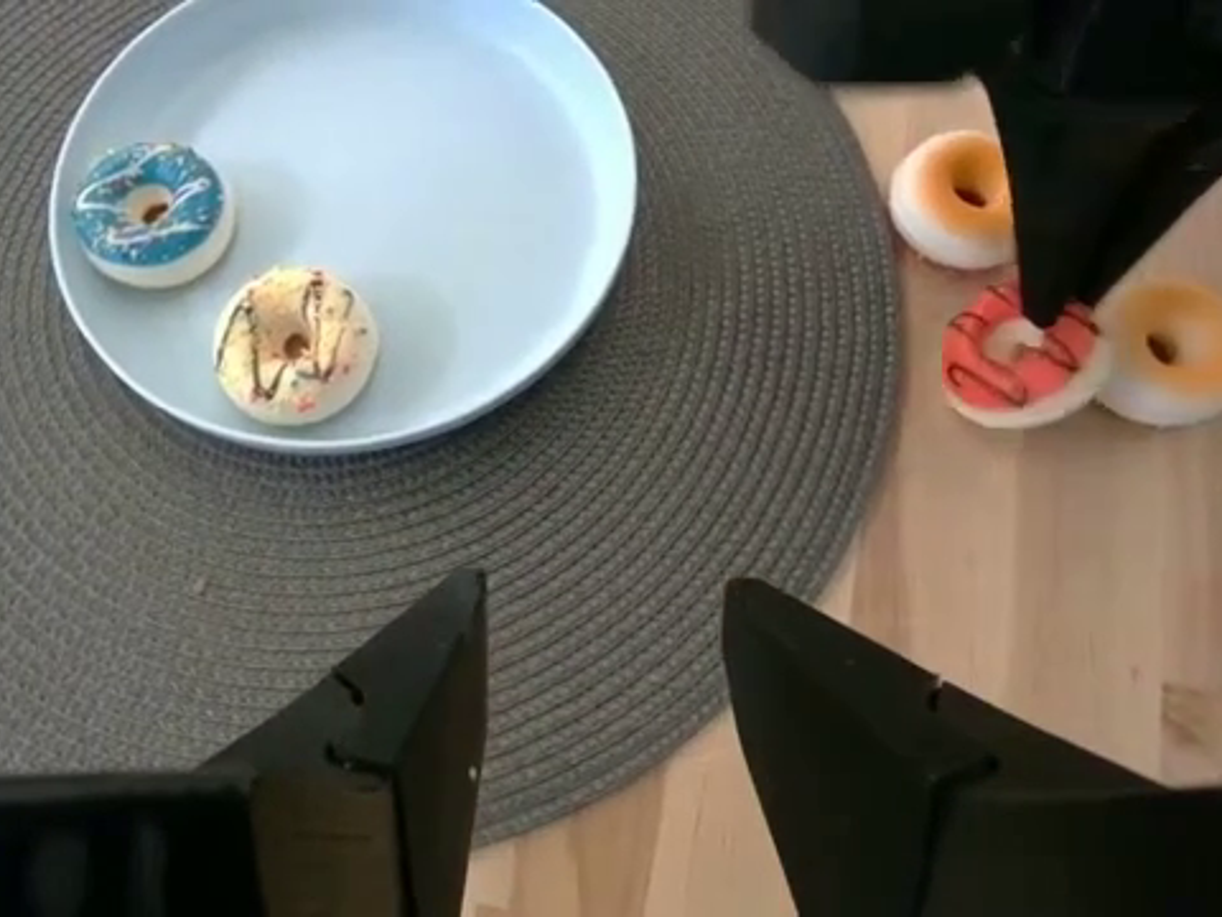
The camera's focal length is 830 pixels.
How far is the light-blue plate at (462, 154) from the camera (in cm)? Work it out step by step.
Actual size ≈ 17.8 cm
Edge pixels: (57, 226), (630, 226)
Size in pixels = 630 - 57 = 573 px
Depth = focal length · actual size / size in pixels = 830 · 17.8 / 573 = 25.8 cm
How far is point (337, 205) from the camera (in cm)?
27.2
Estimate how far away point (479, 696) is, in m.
0.090
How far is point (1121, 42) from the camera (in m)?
0.173
